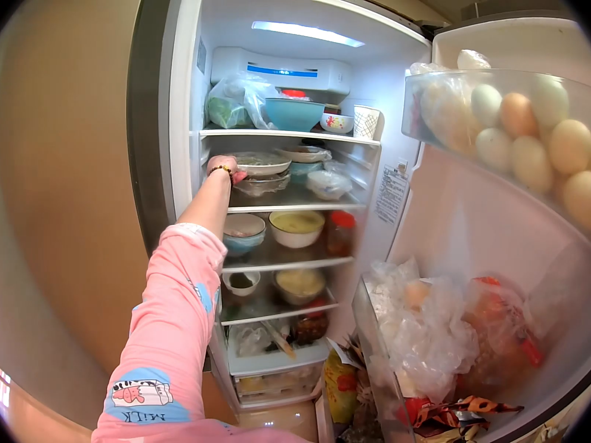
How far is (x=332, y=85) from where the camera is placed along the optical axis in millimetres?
614

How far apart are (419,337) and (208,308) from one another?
29.1cm

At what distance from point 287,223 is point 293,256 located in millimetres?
293

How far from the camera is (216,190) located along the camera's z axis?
371 mm

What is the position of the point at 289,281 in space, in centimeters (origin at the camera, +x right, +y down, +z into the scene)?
(-2.4, 24.5, 90.2)

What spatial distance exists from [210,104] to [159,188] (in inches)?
11.14

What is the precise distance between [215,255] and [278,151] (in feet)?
1.37

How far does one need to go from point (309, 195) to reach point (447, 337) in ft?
2.09

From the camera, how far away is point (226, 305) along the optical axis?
3.294ft

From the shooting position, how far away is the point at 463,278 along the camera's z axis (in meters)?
0.28

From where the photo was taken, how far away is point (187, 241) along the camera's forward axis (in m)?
0.27

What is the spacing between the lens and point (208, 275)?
285mm

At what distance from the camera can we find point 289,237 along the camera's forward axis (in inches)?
26.86

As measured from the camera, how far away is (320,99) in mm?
799

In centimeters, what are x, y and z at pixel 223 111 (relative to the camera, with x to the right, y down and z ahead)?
(-16.1, -24.8, 45.3)

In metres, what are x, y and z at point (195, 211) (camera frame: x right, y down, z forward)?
(-0.154, -0.016, 0.329)

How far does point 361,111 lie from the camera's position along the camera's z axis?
0.51 metres

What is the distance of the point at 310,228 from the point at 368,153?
0.29 meters
